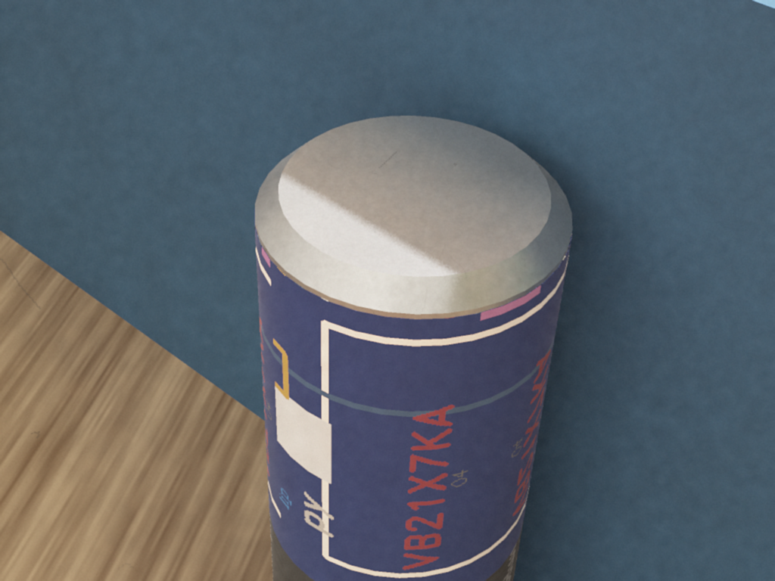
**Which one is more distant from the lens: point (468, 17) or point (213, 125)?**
Point (213, 125)

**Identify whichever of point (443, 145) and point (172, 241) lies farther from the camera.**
Point (172, 241)

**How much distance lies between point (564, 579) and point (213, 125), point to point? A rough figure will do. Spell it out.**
One hundred thirty-five millimetres

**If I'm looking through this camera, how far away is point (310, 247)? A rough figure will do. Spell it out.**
One hundred eighty-two millimetres

